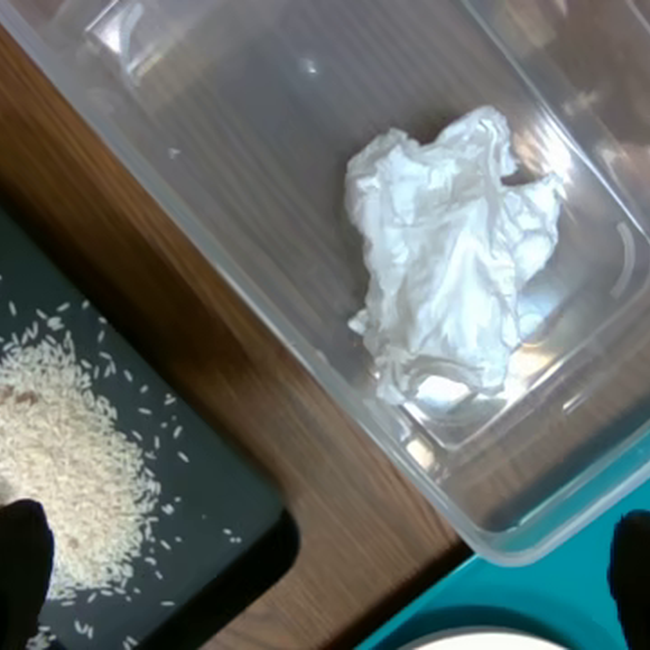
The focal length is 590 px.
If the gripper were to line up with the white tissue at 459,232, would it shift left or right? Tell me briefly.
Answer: Relative to the gripper, the white tissue at 459,232 is on the right.
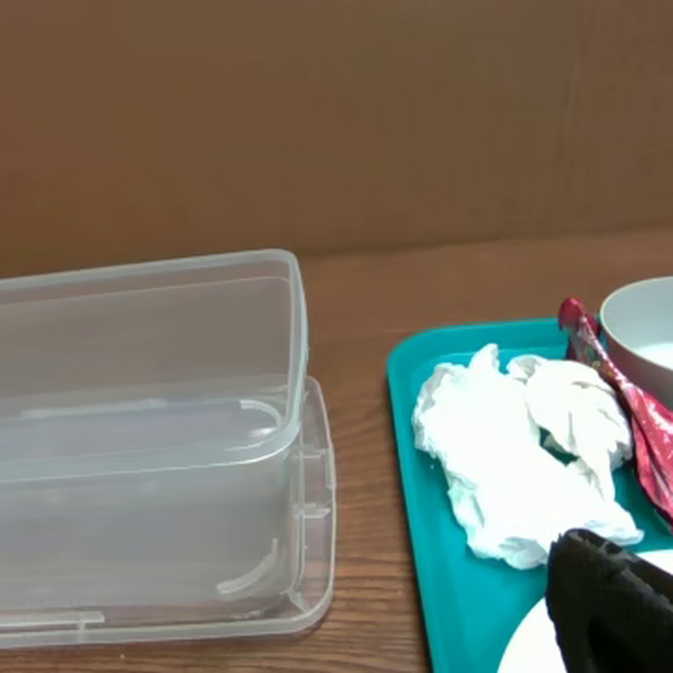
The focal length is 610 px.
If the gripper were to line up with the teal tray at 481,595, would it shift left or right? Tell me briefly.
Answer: Relative to the gripper, the teal tray at 481,595 is on the right.
